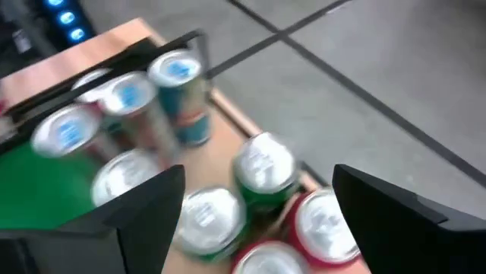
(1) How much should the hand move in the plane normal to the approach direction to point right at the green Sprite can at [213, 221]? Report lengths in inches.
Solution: You'd move 1.3 in to the left and 3.0 in down.
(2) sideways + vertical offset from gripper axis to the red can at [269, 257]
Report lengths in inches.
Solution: The alignment correction needed for the red can at [269, 257] in the tool frame is 0.4 in to the right and 3.7 in down.
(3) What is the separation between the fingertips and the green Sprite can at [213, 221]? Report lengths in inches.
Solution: My estimate: 4.1 in.
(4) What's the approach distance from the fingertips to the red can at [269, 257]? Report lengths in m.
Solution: Approximately 0.043 m.
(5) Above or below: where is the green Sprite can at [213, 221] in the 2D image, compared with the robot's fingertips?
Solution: The green Sprite can at [213, 221] appears below the robot's fingertips in the 2D image.
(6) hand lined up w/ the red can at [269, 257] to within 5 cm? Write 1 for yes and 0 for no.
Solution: 0
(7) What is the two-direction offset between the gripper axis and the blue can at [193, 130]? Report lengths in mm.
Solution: Aligning the claw with the blue can at [193, 130] in the end effector's frame takes 74 mm to the left and 53 mm down.
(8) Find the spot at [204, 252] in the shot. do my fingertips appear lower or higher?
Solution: In the shot, the fingertips appear higher than the spot at [204, 252].
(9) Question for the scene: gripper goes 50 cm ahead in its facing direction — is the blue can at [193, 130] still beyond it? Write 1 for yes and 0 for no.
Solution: 0
